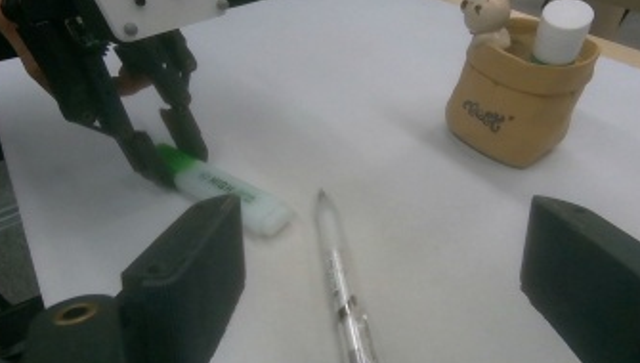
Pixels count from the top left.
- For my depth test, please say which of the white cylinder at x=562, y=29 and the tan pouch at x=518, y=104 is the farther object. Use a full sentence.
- Of the two, the white cylinder at x=562, y=29 and the tan pouch at x=518, y=104, the farther is the tan pouch.
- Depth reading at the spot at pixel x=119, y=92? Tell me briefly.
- The depth of the spot at pixel x=119, y=92 is 28.0 cm.
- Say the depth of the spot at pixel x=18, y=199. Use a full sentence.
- In this image, the depth of the spot at pixel x=18, y=199 is roughly 28.1 cm.
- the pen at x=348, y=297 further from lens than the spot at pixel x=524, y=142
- No
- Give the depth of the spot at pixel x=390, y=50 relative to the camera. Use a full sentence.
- From the lens, the spot at pixel x=390, y=50 is about 42.7 cm away.
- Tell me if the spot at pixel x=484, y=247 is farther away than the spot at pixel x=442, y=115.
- No
